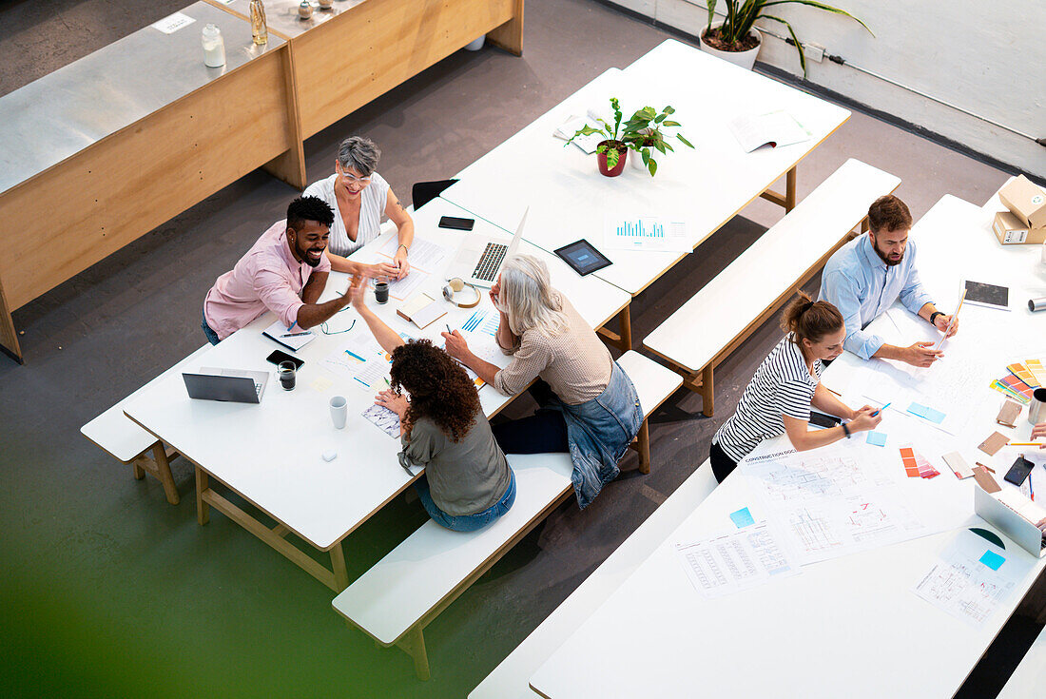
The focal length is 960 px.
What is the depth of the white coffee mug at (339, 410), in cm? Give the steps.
Edges: (338, 395), (338, 429)
Real size across the line of sight ≈ 11.9 cm
Size in pixels = 429 − 395 = 34 px
Depth = focal length × real size ÷ size in pixels = 960 × 11.9 ÷ 34 = 336.0 cm
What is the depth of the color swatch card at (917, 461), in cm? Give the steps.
Edges: (900, 447), (931, 478)
Real size across the line of sight ≈ 15.2 cm
Size in pixels = √((931 − 900)² + (478 − 447)²) = 44 px
Depth = focal length × real size ÷ size in pixels = 960 × 15.2 ÷ 44 = 331.6 cm
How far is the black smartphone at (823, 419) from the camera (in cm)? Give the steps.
Edges: (809, 416), (841, 424)
Real size across the line of sight ≈ 12.1 cm
Size in pixels = √((841 − 809)² + (424 − 416)²) = 33 px
Depth = focal length × real size ÷ size in pixels = 960 × 12.1 ÷ 33 = 352.0 cm
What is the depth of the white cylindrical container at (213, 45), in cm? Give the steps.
Edges: (209, 23), (216, 67)
Real size across the line of sight ≈ 22.8 cm
Size in pixels = √((216 − 209)² + (67 − 23)²) = 45 px
Depth = focal length × real size ÷ size in pixels = 960 × 22.8 ÷ 45 = 486.4 cm
